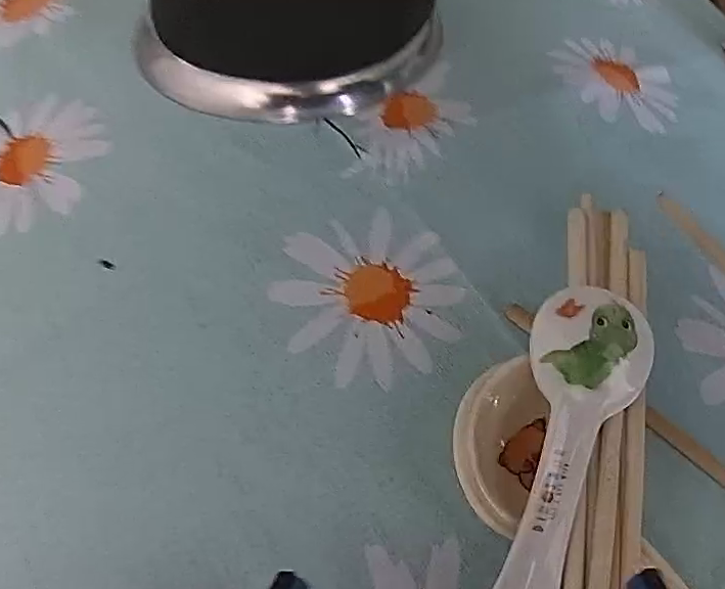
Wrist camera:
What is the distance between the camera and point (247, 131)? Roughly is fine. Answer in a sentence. That's 21 cm.
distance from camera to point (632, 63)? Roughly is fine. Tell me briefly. Roughly 26 cm from the viewpoint.
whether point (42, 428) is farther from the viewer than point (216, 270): No.
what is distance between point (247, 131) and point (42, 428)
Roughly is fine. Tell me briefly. Around 11 cm.
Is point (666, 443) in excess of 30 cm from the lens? No.
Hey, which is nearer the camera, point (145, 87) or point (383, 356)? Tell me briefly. Looks like point (383, 356).
